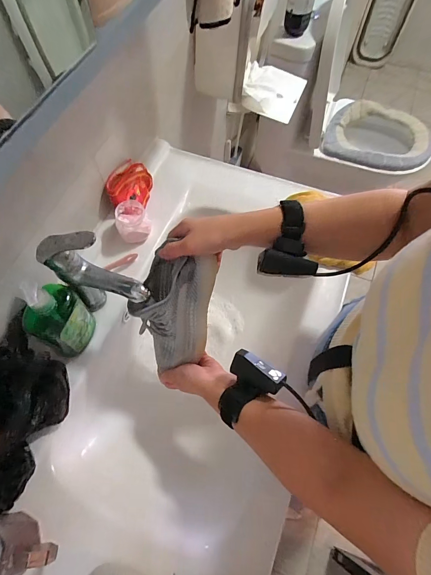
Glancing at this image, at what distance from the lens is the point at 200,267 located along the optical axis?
18.10 inches

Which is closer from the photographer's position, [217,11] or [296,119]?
[217,11]

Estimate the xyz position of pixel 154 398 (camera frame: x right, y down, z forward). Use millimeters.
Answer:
(-123, 225, 611)

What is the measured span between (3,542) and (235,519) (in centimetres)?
30.6

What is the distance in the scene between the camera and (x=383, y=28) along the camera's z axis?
2021 mm

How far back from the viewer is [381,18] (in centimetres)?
199.3

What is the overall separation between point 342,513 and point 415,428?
0.162 m

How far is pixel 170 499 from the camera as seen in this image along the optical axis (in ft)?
1.521

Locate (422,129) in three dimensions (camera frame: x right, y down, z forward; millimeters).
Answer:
(817, -617, 1355)

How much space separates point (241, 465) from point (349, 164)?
117.4 centimetres

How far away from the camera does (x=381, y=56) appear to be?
84.96 inches

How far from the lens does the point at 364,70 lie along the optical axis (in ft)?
7.265

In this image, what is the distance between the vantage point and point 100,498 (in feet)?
1.425

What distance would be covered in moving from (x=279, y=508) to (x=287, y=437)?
204mm

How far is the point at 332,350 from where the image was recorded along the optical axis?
42.0 centimetres

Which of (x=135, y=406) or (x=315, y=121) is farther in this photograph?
(x=315, y=121)

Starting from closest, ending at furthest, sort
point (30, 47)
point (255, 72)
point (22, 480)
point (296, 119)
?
point (22, 480)
point (255, 72)
point (296, 119)
point (30, 47)

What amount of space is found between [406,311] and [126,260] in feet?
1.499

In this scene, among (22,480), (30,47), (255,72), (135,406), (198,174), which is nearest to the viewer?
(22,480)

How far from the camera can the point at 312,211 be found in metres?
0.408

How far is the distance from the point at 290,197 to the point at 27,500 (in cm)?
68.2

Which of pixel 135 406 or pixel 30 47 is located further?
pixel 30 47

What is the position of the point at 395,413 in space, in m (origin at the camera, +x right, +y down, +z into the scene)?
(0.126, 0.090, 0.223)
